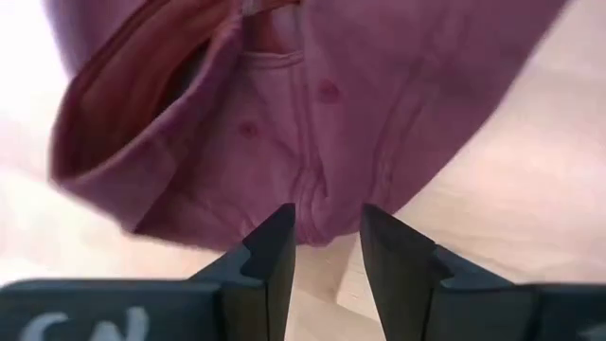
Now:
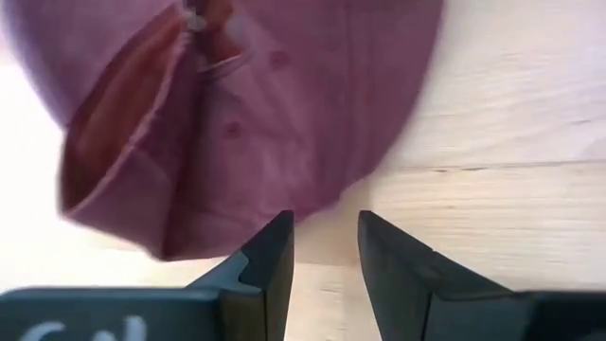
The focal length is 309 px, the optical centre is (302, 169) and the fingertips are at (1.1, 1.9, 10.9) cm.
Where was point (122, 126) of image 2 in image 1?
[135, 85]
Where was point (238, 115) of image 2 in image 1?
[257, 114]
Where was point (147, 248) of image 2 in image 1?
[122, 223]
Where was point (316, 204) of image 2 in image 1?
[310, 239]
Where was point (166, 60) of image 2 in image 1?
[209, 39]
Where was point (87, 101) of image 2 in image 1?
[107, 46]
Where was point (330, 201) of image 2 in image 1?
[322, 240]
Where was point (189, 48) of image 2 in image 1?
[236, 34]
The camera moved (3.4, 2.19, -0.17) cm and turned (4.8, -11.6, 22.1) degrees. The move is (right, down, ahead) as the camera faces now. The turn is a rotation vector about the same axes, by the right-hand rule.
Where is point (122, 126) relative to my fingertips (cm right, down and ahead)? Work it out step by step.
Same point in image 1: (135, 85)
Lens distortion: small
With the camera's turn undone = (135, 85) rotated by (-4.8, 11.6, -22.1) degrees = (197, 168)
Parallax in x = 197 - 122 = 75 px
Pixels from centre = 197 - 302 = -105 px
Depth = (focal length · move right - pixels from centre · move ahead) / parallax = (309 · 3.4 - (-105) · (-0.17)) / 75 = (1050.6 - 17.85) / 75 = 1032.75 / 75 = 13.8 cm
Right of the camera = (x - centre x) · depth / focal length = (122 - 302) · 13.8 / 309 = -8.0 cm
Down from the camera = (y - centre y) · depth / focal length = (126 - 169) · 13.8 / 309 = -1.9 cm
Offset = (right, down, depth) - fingertips = (-8.0, -1.9, 13.8) - (1.1, 1.9, 10.9) = (-9.1, -3.8, 2.9) cm
Between the fingers? no
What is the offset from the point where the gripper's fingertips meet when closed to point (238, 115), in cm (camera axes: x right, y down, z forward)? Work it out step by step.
Same point in image 1: (257, 114)
Lens distortion: small
With the camera's turn undone = (257, 114) rotated by (-4.8, 11.6, -22.1) degrees = (306, 149)
Parallax in x = 306 - 238 = 68 px
Pixels from centre = 306 - 302 = 4 px
Depth = (focal length · move right - pixels from centre · move ahead) / parallax = (309 · 3.4 - 4 · (-0.17)) / 68 = (1050.6 - (-0.68)) / 68 = 1051.28 / 68 = 15.5 cm
Right of the camera = (x - centre x) · depth / focal length = (238 - 302) · 15.5 / 309 = -3.2 cm
Down from the camera = (y - centre y) · depth / focal length = (115 - 169) · 15.5 / 309 = -2.7 cm
Offset = (right, down, depth) - fingertips = (-3.2, -2.7, 15.5) - (1.1, 1.9, 10.9) = (-4.3, -4.6, 4.6) cm
Between the fingers? no
